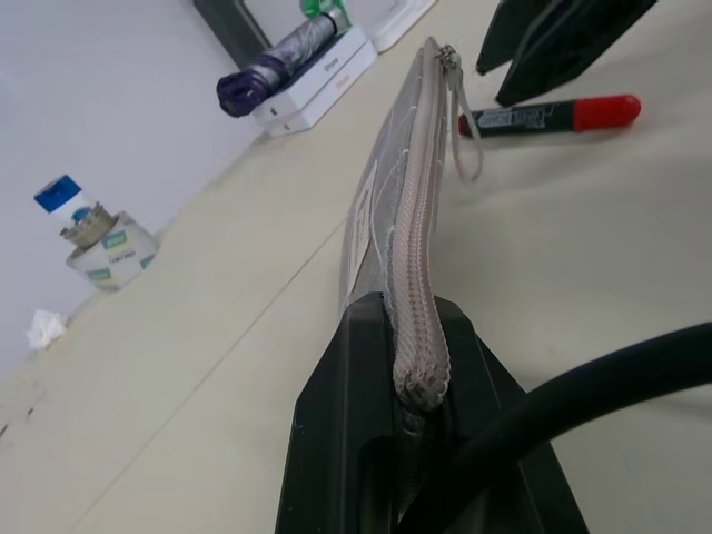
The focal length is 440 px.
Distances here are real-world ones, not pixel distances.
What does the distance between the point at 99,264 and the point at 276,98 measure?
0.952 ft

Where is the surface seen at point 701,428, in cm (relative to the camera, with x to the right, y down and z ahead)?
(9.7, 4.5, 12.1)

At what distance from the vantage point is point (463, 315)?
76mm

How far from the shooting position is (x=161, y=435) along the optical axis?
26.7 centimetres

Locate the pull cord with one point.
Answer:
(467, 122)

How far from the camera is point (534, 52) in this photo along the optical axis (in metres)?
0.156

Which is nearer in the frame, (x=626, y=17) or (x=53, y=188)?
(x=626, y=17)

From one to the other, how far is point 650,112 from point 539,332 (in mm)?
150

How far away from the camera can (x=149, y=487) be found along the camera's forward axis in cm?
23.8

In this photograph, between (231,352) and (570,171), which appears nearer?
(570,171)

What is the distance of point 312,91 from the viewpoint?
1.811 ft

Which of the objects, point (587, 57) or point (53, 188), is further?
point (53, 188)

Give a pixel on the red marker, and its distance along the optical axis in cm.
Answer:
(550, 116), 26.4 cm

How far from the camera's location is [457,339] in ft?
0.229

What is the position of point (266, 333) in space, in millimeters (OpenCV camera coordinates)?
(-57, 42, 288)

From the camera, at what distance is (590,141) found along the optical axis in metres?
0.241

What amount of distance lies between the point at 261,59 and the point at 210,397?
45.1cm

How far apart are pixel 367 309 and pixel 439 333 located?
0.014 metres

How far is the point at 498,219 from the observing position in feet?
0.772
